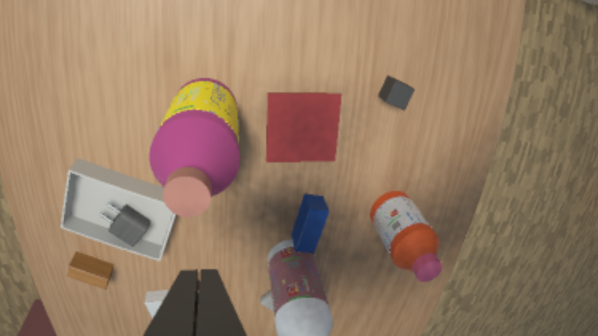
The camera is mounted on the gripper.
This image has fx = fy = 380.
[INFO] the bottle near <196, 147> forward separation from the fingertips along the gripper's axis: 14.3 cm
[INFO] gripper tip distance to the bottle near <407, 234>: 31.9 cm
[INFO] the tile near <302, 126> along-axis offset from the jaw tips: 28.2 cm
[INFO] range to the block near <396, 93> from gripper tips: 31.8 cm
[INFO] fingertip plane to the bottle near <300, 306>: 17.6 cm
